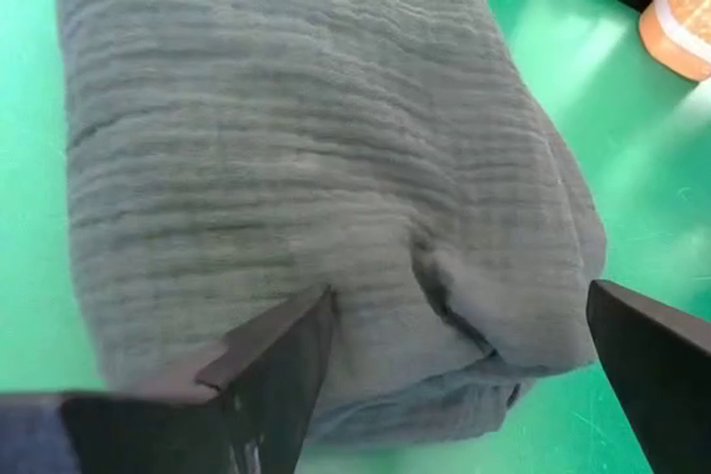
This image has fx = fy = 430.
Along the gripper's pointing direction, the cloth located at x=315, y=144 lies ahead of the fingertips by 0.02 m.
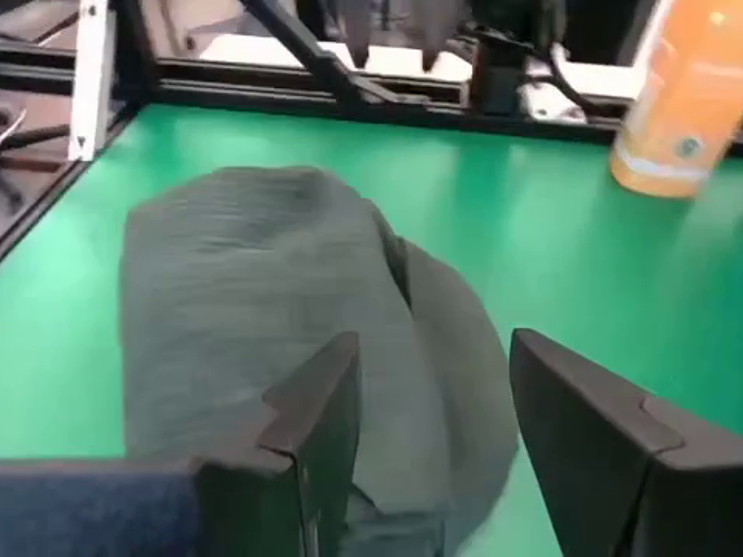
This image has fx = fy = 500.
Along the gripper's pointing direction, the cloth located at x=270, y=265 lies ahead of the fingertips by 0.14 m.
